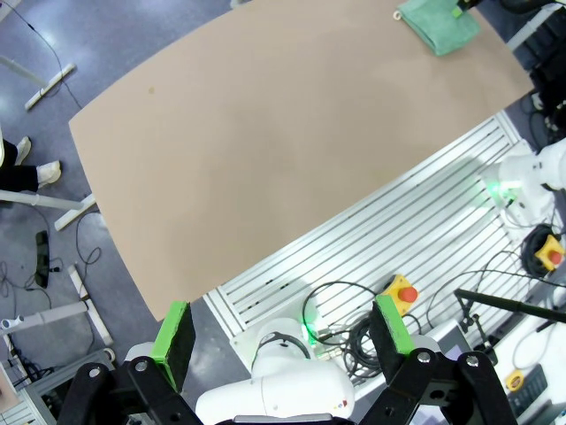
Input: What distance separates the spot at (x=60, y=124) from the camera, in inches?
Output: 66.9 inches.
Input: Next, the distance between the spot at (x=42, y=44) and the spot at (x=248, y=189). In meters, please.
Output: 2.528 meters.
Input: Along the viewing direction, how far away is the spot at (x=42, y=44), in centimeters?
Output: 177.8 centimeters.
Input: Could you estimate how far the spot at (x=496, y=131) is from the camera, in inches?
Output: 31.5 inches.
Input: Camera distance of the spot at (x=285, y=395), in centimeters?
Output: 39.5 centimeters.
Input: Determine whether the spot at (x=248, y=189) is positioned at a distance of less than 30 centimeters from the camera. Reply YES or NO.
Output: NO.
